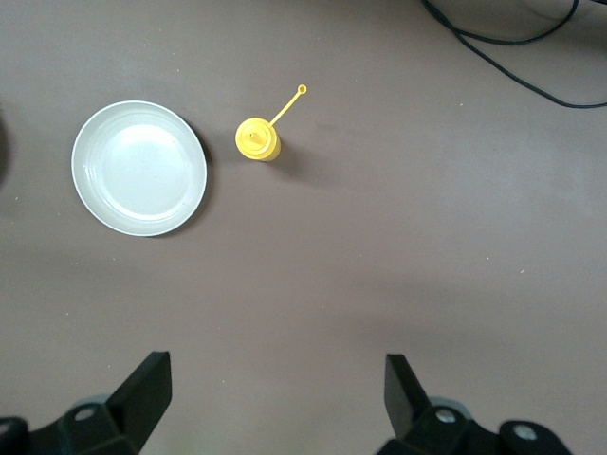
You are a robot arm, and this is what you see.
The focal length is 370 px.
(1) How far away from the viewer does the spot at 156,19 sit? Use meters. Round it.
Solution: about 0.53 meters
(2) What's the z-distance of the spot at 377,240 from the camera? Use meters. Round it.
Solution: about 0.59 meters
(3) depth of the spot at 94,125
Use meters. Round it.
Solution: about 0.54 meters
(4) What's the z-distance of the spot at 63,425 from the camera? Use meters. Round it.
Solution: about 0.10 meters
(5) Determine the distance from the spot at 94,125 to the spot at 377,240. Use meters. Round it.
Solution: about 0.46 meters
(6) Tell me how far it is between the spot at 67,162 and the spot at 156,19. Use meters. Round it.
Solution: about 0.26 meters
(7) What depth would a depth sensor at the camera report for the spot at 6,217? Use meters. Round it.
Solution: about 0.57 meters
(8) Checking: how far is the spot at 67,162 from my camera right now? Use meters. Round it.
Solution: about 0.56 meters
